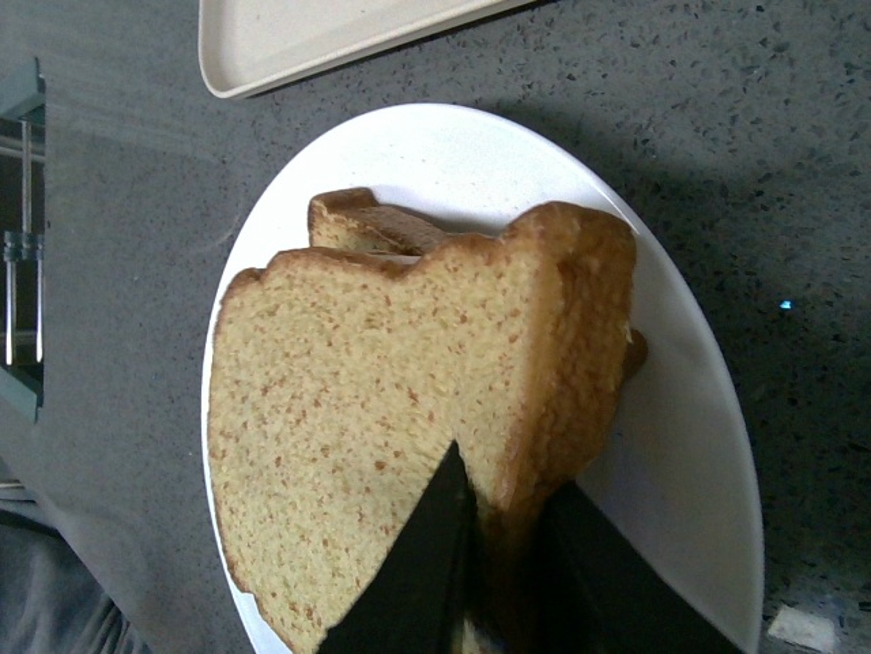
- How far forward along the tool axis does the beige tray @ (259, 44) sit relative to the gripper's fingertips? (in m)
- 0.223 m
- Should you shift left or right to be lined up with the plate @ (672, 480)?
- right
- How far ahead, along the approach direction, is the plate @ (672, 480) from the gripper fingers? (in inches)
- 0.2 in
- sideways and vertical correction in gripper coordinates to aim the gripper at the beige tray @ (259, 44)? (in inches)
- 3.8 in left, 2.4 in up
